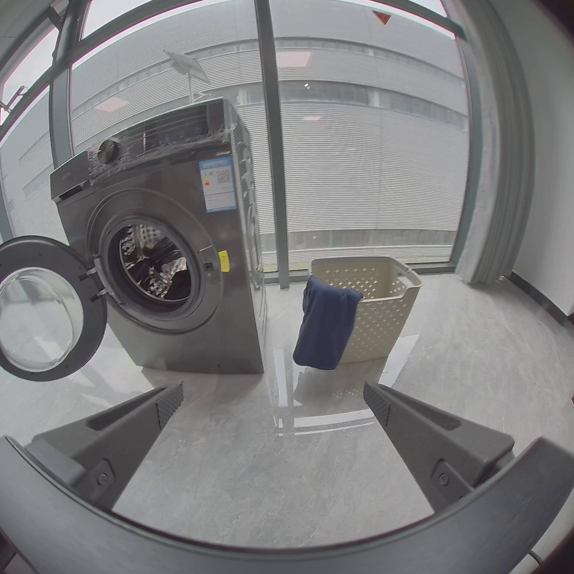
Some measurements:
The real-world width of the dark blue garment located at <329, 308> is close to 151mm.
